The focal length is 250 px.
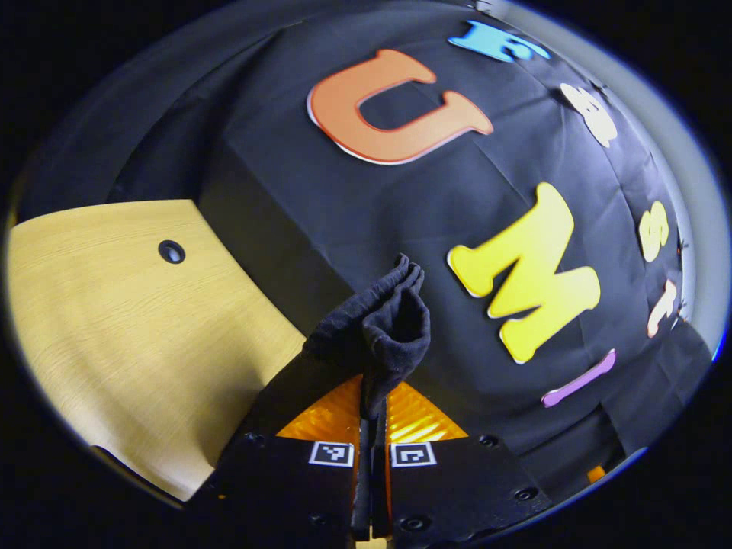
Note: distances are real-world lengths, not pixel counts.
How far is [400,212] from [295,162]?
0.710 feet

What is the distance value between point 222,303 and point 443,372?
1.600ft

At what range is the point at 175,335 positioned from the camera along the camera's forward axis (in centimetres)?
25.4

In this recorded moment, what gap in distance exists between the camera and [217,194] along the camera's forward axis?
1.378 feet

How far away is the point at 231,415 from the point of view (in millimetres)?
239

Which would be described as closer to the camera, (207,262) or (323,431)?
(323,431)

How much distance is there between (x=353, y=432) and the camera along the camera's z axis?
0.079 metres

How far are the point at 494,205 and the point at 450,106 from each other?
0.783 feet

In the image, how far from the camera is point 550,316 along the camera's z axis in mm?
437

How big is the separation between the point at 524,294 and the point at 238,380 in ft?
1.821

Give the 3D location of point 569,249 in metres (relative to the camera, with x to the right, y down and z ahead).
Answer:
(0.439, -0.065, 0.390)

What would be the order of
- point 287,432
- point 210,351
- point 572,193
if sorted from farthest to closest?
point 572,193, point 210,351, point 287,432

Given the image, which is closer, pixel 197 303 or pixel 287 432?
pixel 287 432

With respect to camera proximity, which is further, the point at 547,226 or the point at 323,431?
the point at 547,226

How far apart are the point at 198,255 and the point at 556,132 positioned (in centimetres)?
81.5

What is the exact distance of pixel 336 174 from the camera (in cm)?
38.7

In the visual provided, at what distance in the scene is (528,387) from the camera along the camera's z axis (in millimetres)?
500

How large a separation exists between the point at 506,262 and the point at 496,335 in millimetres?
181

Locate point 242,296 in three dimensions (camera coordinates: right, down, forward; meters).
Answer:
(-0.246, 0.049, 0.438)

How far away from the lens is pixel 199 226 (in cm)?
43.0

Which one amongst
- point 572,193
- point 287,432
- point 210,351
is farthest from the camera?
point 572,193

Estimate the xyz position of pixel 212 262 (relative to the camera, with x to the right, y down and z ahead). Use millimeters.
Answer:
(-305, -28, 415)

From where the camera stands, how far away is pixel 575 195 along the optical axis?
1.188ft
